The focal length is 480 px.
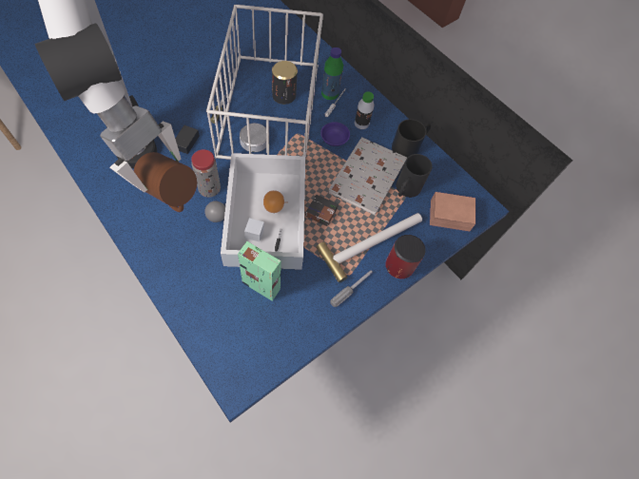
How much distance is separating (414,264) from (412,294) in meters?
0.832

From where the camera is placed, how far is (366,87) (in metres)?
1.525

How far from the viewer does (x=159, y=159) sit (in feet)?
2.855

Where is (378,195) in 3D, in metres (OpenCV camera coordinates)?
(0.161, -0.121, 1.327)

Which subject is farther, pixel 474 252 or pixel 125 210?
pixel 474 252

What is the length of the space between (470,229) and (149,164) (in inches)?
33.30

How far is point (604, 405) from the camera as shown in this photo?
1827 millimetres

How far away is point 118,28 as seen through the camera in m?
1.567

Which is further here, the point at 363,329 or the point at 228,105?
the point at 363,329

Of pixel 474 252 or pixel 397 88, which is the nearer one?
pixel 397 88

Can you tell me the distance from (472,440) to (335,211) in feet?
3.344

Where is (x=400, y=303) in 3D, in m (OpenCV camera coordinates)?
(0.322, 0.255, 1.937)

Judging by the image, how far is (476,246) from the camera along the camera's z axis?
179.7cm

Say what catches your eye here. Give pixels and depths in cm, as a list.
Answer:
- can (255, 137): 136.0 cm
- screwdriver (347, 292): 118.4 cm
- box (186, 139): 134.6 cm
- jar (205, 173): 119.3 cm

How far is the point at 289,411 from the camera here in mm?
1713

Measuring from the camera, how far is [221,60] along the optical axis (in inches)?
49.84

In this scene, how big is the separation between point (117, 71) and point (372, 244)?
75.1 cm

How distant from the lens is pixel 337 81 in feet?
4.679
